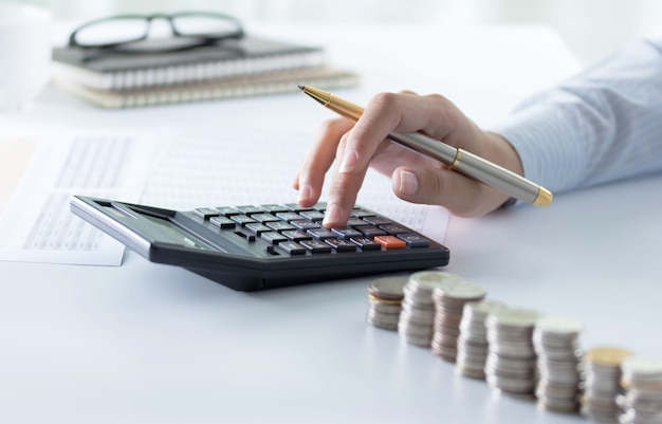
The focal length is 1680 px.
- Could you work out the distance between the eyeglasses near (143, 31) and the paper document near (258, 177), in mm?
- 449 mm.
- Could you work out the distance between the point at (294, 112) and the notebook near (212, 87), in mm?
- 70 mm.
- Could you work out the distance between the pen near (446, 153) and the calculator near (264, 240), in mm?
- 124 mm.
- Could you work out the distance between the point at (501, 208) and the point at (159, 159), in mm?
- 215 mm.
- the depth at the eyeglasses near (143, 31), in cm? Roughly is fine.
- 143 cm.
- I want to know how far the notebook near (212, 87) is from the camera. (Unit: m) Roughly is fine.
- 1.21 m.
